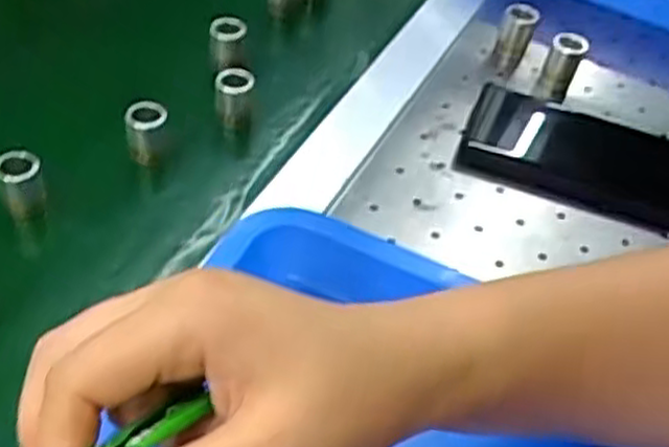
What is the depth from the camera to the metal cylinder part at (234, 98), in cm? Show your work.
Opposite edges: (234, 67), (234, 130)
Actual span parallel to the image plane ≈ 4.0 cm
Apparent span = 130 − 67 = 63 px
Focal length ≈ 770 px
Depth = focal length × actual span / apparent span = 770 × 4.0 / 63 = 48.9 cm
